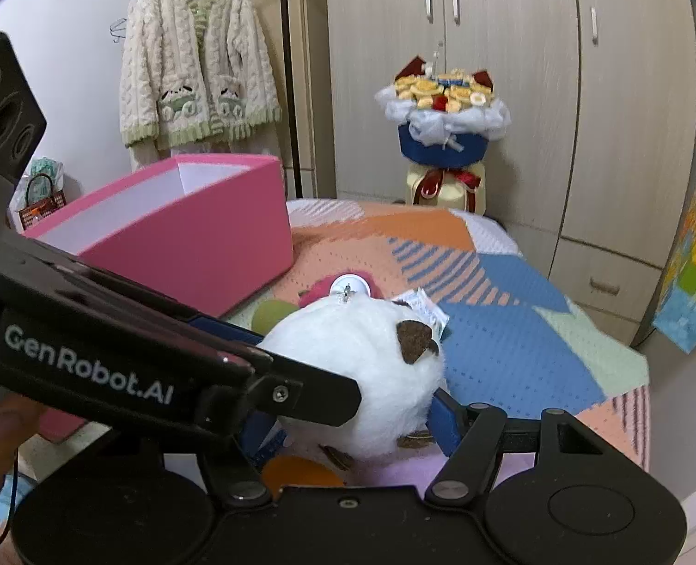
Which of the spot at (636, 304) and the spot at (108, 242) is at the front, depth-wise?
The nearer one is the spot at (108, 242).

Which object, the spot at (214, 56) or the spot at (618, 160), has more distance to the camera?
The spot at (214, 56) is deeper.

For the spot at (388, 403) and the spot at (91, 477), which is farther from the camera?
The spot at (388, 403) lies farther out.

